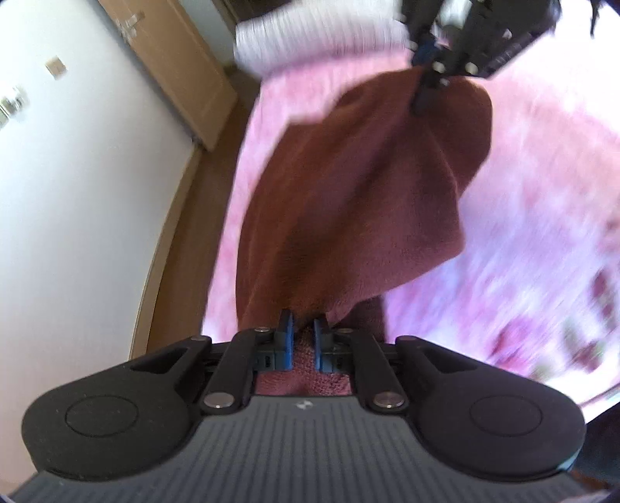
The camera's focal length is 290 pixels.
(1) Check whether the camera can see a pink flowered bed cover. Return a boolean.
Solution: True
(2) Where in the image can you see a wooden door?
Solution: (182, 70)
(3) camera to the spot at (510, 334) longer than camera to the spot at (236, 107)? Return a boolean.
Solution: False
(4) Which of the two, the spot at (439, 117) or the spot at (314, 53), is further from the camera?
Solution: The more distant is the spot at (314, 53).
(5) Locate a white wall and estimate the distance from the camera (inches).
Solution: (78, 174), 27.9 inches
